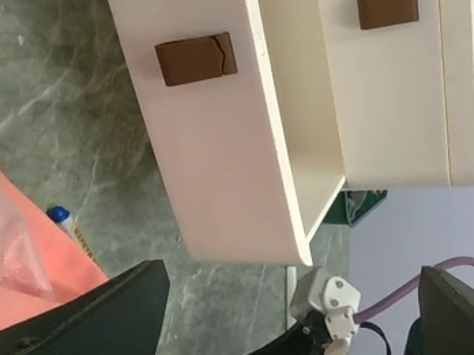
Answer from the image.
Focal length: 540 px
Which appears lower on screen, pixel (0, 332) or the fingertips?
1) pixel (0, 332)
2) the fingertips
1)

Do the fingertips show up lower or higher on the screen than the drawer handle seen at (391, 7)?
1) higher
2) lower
2)

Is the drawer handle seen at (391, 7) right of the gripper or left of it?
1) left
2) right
2)

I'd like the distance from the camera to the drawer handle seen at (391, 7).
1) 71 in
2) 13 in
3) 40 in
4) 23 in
2)

